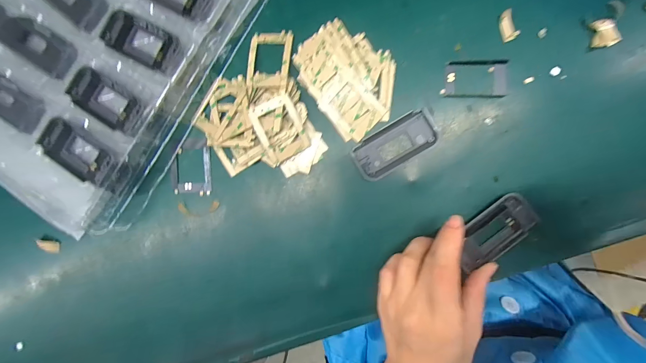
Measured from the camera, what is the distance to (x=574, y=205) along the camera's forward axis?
0.869 feet

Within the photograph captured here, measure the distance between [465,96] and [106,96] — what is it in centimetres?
32.4

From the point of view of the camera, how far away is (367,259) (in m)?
0.283

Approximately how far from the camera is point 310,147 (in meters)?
0.276

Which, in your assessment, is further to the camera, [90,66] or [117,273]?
[117,273]

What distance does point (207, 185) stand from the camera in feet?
0.946

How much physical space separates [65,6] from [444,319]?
1.385 ft

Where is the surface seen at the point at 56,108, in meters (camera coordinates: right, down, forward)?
(-0.239, -0.066, 0.265)

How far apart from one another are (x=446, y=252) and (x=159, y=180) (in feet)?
0.860

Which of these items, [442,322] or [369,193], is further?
[369,193]

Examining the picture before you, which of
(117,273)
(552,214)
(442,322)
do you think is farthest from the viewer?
(117,273)

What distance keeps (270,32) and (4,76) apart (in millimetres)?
250

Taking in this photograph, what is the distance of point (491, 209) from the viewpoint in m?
0.259

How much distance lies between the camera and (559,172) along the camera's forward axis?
10.52 inches

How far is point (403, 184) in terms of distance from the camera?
28.0 cm

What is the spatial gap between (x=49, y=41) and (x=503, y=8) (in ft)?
1.347

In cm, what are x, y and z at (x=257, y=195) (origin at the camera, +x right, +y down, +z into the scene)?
(-6.3, 1.4, 28.3)

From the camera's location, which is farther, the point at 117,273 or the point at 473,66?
the point at 117,273

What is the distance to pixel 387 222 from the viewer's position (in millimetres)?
285

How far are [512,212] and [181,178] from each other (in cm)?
30.8

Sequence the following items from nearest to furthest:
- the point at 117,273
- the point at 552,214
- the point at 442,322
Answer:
the point at 442,322, the point at 552,214, the point at 117,273

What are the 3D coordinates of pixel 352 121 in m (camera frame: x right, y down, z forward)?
(0.027, -0.055, 0.271)

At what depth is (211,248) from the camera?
290 millimetres
